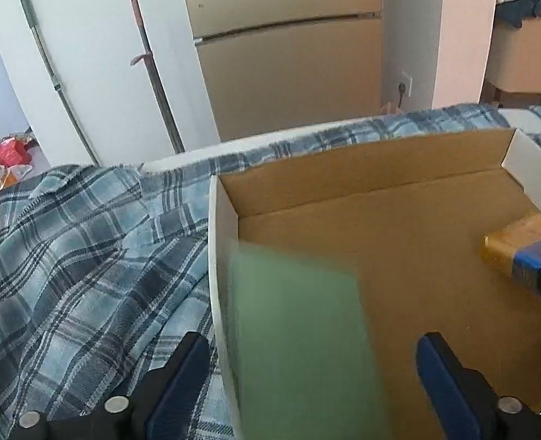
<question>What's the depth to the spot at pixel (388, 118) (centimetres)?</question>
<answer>32</answer>
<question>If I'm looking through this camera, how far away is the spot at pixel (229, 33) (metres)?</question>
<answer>0.80</answer>
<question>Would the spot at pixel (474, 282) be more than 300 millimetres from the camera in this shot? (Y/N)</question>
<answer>N</answer>
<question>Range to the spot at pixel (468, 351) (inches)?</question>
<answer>6</answer>
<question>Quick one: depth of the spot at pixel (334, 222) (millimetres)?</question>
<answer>221</answer>
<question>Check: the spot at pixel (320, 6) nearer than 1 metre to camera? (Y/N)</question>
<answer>Y</answer>
